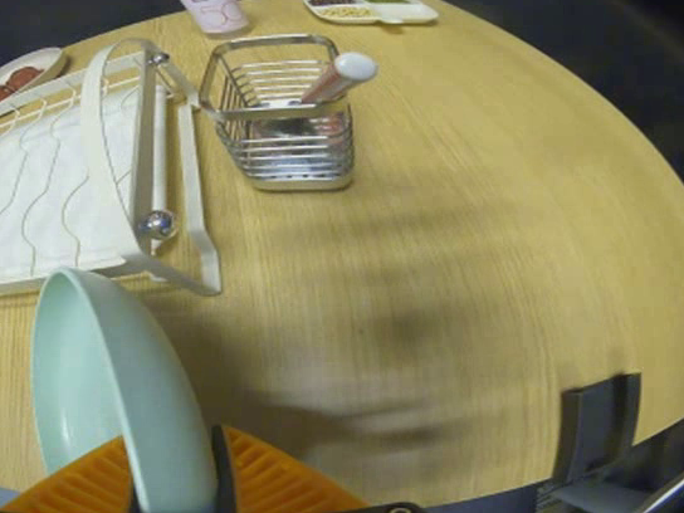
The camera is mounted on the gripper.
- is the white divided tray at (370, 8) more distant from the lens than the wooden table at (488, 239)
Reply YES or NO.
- YES
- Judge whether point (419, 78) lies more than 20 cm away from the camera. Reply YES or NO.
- YES
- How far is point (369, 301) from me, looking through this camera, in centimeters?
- Relative to the camera, point (369, 301) sits at a depth of 23.9 cm.
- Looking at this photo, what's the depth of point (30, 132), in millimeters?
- In this image, the depth of point (30, 132) is roughly 334 mm.
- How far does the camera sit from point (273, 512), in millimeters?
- In camera coordinates, point (273, 512) has a depth of 81 mm.
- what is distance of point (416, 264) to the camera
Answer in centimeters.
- The depth of point (416, 264) is 24.9 cm.
